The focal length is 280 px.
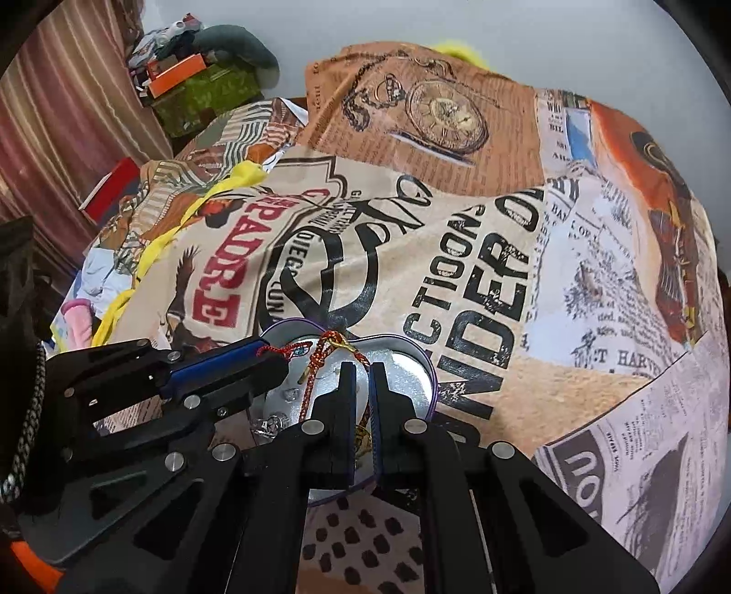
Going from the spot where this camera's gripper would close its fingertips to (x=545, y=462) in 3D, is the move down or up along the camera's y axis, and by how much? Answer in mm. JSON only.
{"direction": "down", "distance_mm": 40}

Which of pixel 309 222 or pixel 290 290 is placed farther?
pixel 309 222

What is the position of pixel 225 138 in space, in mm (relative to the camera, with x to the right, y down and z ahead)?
(-408, -511, 705)

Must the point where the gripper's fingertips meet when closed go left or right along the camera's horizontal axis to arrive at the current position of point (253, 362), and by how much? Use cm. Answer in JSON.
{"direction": "left", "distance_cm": 4.7}

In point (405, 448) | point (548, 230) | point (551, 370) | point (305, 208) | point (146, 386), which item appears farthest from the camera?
point (305, 208)

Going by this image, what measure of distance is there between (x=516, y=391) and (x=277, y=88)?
5.567 feet

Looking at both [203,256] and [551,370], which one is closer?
[551,370]

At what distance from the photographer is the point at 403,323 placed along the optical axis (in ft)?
0.564

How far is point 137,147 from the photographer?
1020mm

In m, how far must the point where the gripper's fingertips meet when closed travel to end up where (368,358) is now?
0.014

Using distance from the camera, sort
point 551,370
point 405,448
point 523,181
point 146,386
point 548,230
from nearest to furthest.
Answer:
point 405,448
point 146,386
point 551,370
point 548,230
point 523,181

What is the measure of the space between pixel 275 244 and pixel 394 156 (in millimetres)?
212

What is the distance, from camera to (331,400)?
9.3 centimetres

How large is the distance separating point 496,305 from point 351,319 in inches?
3.66

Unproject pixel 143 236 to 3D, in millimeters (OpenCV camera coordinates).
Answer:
(-490, -150, 501)

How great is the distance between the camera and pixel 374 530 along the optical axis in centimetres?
10.4

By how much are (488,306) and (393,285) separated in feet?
0.207

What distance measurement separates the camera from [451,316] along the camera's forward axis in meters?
0.165

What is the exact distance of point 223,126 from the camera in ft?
2.402

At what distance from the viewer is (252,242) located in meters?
0.204

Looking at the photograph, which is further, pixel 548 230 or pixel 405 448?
pixel 548 230

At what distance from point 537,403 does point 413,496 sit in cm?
8.4

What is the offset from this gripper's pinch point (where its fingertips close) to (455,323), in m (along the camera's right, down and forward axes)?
(0.059, -0.024, 0.034)

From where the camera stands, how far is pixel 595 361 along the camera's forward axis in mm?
120

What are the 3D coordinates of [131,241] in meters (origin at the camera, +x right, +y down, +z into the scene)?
(-0.542, -0.146, 0.507)

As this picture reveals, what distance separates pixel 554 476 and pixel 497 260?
0.140 m

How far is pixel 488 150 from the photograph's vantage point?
1.053 feet
